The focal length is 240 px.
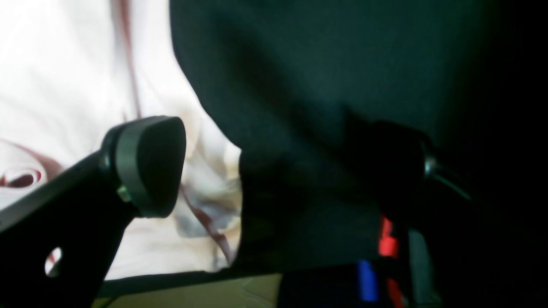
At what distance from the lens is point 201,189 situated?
0.163m

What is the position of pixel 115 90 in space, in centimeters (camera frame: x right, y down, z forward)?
(-9.1, -3.6, 13.3)

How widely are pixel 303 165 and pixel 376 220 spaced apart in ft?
0.255

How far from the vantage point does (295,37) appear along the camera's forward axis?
142 mm

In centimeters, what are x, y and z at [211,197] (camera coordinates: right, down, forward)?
(-4.5, 3.0, 16.6)

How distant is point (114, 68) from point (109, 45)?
0.46 inches

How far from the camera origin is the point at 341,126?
16.1 centimetres

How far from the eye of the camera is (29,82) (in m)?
0.131

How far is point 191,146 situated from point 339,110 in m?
0.101

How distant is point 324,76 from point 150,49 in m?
0.104

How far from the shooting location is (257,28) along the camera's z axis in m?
0.139

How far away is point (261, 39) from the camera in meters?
0.141

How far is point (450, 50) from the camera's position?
145mm

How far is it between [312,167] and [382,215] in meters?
0.072

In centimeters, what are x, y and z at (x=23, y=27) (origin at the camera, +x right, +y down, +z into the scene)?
(-13.7, -7.0, 12.5)

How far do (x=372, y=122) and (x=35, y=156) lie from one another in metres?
0.217

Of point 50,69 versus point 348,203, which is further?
point 348,203

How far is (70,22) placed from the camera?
123 millimetres

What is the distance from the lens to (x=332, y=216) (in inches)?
7.32
